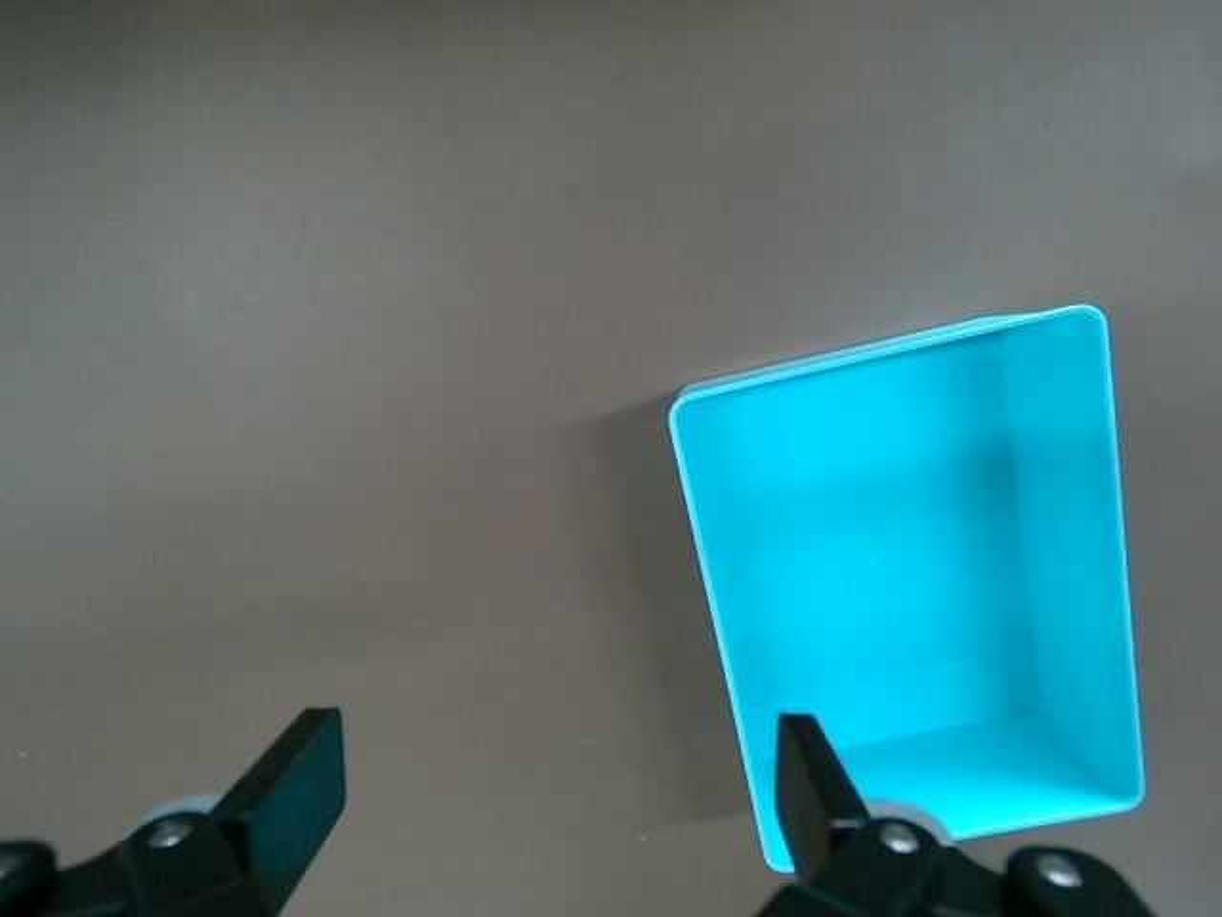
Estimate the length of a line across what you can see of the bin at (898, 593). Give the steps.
Physical span ≈ 26.1 cm
Edges: (715, 626), (1124, 552)
Apparent span = √((1124 - 715)² + (626 - 552)²) = 416 px
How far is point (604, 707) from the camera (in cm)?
56.2
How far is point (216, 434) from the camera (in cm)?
51.8
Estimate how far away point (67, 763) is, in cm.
58.3
